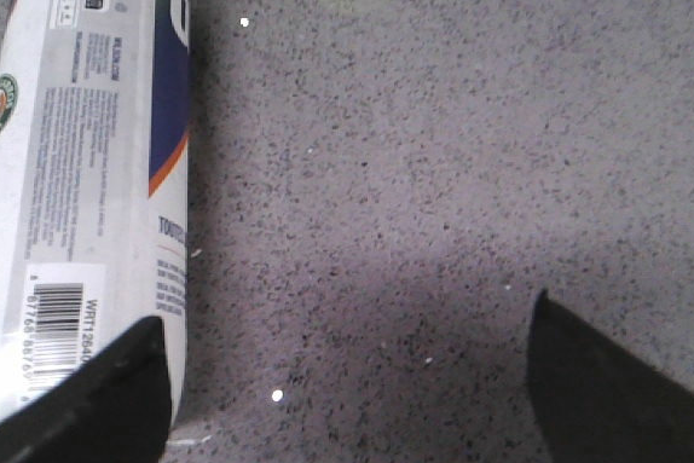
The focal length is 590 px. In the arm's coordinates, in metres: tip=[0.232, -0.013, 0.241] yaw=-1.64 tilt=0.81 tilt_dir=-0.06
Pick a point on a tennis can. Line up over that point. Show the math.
Tennis can: at (77, 248)
Where the gripper would land: (359, 419)
Offset right in the image ≈ -0.088 m
Offset up in the image ≈ 0.046 m
Image right, in the arm's axes = (cos(yaw), sin(yaw)) = (cos(-1.64), sin(-1.64)) = (-0.069, -0.998)
Image up, in the arm's axes = (-sin(yaw), cos(yaw)) = (0.998, -0.069)
Move = offset right × image right + offset up × image up = -0.088 × (-0.069, -0.998) + 0.046 × (0.998, -0.069) = (0.052, 0.085) m
Target = tip + move = (0.232, -0.013) + (0.052, 0.085) = (0.284, 0.072) m
Length of the move = √(0.052² + 0.085²) = 0.100 m
Already lined up (within 0.02 m)? 0.100 ≥ 0.02, so no
